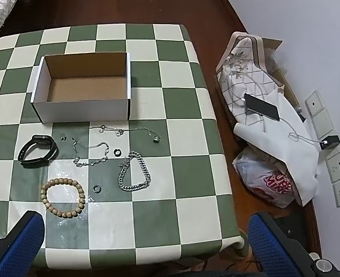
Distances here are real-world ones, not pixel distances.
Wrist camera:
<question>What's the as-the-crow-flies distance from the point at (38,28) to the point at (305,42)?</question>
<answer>1379 mm</answer>
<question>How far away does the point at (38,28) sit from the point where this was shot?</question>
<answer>1157 mm</answer>
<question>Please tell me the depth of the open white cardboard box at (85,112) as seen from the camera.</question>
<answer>427 mm</answer>
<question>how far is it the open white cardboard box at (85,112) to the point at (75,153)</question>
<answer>79 mm</answer>
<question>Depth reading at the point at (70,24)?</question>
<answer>1204 mm</answer>
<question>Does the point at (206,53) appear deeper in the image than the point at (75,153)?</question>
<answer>yep</answer>
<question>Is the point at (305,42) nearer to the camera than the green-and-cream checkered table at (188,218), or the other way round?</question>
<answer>the green-and-cream checkered table at (188,218)</answer>
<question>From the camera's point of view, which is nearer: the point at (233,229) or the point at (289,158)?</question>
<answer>the point at (233,229)</answer>
